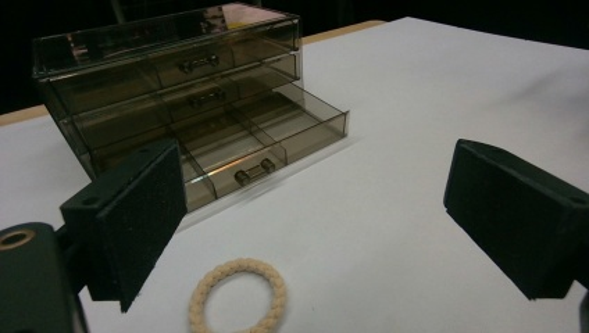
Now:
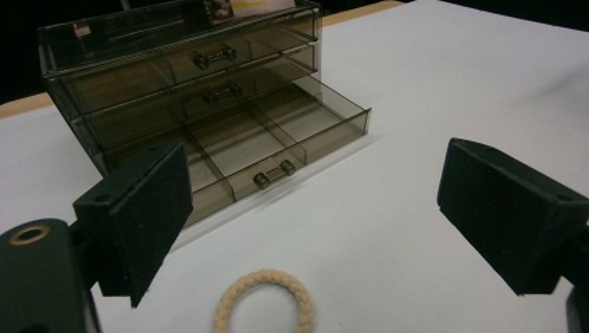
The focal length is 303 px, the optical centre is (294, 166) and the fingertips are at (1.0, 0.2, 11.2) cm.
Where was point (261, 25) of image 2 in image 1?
[243, 34]
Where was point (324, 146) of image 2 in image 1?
[305, 147]
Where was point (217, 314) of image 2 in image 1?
[193, 300]
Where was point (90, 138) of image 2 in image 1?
[78, 138]
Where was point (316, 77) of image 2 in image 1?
[298, 84]
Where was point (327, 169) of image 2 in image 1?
[307, 169]
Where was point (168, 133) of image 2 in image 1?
[154, 136]
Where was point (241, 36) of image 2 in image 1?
[224, 44]
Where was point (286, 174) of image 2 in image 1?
[266, 171]
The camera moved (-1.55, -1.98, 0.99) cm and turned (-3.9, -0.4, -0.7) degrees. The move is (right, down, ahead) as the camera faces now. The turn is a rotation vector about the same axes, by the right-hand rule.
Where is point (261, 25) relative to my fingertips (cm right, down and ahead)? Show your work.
Same point in image 1: (243, 34)
Lens distortion: small
Corrected for the turn = (243, 34) rotated by (3.9, 0.4, 0.7) degrees = (245, 8)
Parallax in y = 8 - 25 = -17 px
Pixels from centre = 8 - 166 = -158 px
Depth = (focal length · move down - pixels from centre · move ahead) / parallax = (303 · (-1.98) - (-158) · 0.99) / (-17) = (-599.94 - (-156.42)) / (-17) = -443.52 / (-17) = 26.1 cm
Right of the camera ≈ -2.8 cm
Down from the camera ≈ -12.3 cm
From the fingertips = (right, down, depth) - fingertips = (-2.8, -12.3, 26.1) - (1.0, 0.2, 11.2) = (-3.8, -12.5, 14.9) cm
Would the fingertips close on that exact spot? no
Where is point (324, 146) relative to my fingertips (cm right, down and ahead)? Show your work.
Same point in image 1: (305, 147)
Lens distortion: small
Corrected for the turn = (305, 147) rotated by (3.9, 0.4, 0.7) degrees = (308, 126)
Parallax in y = 126 - 146 = -20 px
Pixels from centre = 126 - 166 = -40 px
Depth = (focal length · move down - pixels from centre · move ahead) / parallax = (303 · (-1.98) - (-40) · 0.99) / (-20) = (-599.94 - (-39.6)) / (-20) = -560.34 / (-20) = 28.0 cm
Right of the camera = (x - centre x) · depth / focal length = (324 - 294) · 28.0 / 303 = 2.8 cm
Down from the camera = (y - centre y) · depth / focal length = (146 - 166) · 28.0 / 303 = -1.8 cm
From the fingertips = (right, down, depth) - fingertips = (2.8, -1.8, 28.0) - (1.0, 0.2, 11.2) = (1.8, -2.0, 16.8) cm
Would the fingertips close on that exact spot? no
